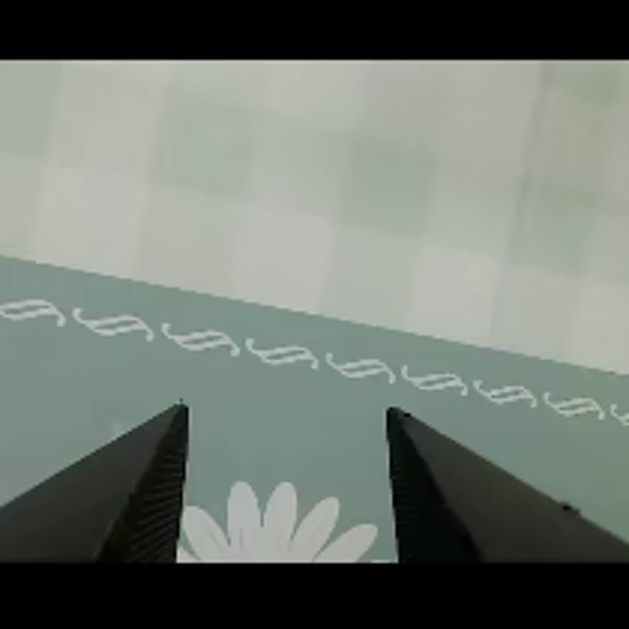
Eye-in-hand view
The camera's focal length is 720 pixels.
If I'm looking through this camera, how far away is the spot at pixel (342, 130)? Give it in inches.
12.0 inches.

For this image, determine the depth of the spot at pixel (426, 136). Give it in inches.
12.3 inches.

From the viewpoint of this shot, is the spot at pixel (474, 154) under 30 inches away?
Yes.

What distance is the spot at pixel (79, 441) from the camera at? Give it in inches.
11.3 inches.

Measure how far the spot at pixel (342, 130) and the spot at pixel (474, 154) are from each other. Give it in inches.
2.4 inches.

